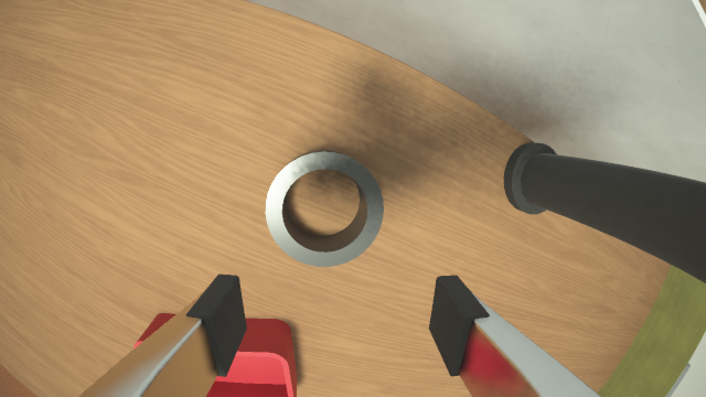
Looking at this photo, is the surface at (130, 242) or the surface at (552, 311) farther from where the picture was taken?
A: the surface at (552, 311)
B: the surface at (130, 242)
A
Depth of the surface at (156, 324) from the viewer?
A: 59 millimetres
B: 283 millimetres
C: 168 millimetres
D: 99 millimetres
B
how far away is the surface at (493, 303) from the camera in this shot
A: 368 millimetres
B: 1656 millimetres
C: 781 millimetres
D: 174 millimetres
A
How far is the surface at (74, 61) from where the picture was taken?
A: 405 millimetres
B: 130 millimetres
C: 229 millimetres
C
